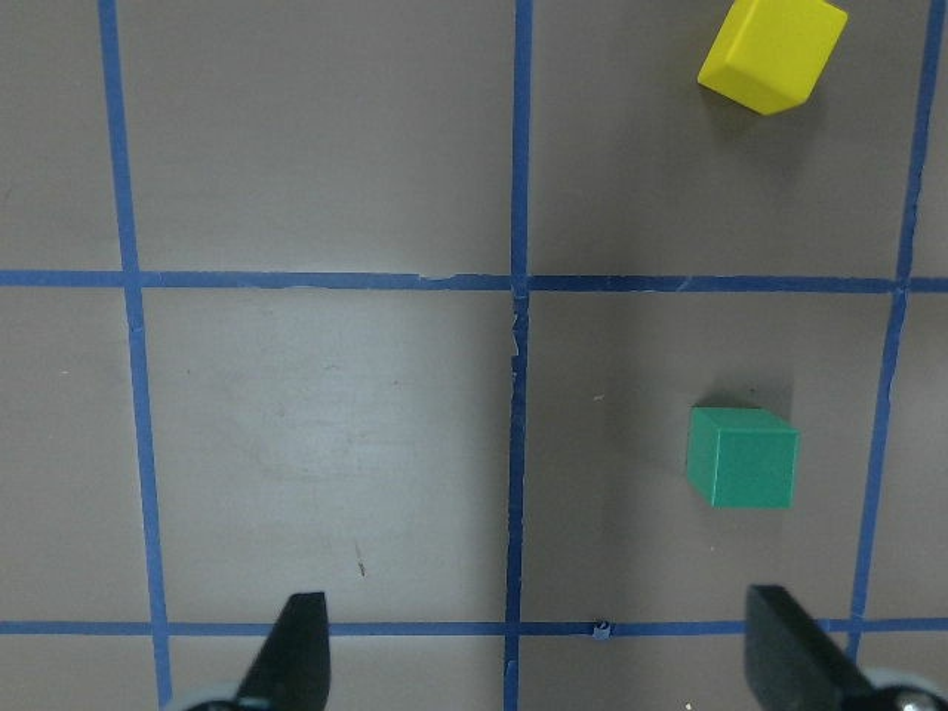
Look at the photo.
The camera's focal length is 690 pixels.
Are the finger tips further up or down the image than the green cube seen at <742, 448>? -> down
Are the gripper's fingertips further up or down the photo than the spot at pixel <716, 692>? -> up
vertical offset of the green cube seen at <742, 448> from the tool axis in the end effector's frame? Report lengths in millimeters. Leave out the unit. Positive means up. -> -22
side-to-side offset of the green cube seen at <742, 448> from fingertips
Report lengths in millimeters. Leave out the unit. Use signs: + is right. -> 140
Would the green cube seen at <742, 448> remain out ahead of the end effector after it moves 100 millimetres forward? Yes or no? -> yes
